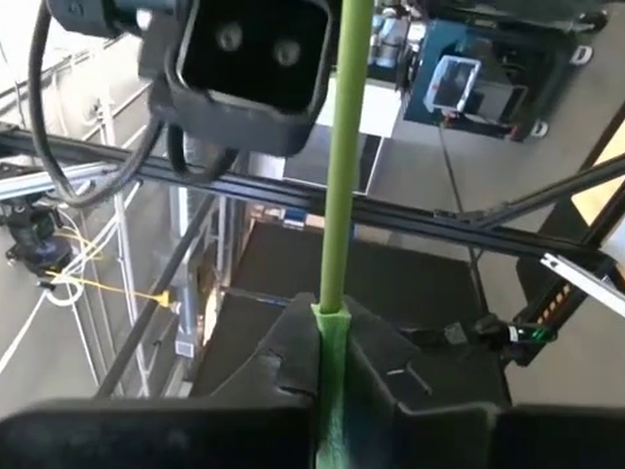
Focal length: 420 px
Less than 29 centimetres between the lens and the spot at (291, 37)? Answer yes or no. Yes.
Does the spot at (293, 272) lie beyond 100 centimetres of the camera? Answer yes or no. Yes.
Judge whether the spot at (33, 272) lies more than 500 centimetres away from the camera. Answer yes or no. No.
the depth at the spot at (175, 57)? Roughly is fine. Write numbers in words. Eleven centimetres.
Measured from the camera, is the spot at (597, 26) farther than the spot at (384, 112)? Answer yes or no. No.
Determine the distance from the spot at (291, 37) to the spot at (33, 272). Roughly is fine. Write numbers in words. Three hundred twenty-eight centimetres.
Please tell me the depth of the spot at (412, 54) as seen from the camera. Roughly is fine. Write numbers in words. Two hundred forty-eight centimetres.
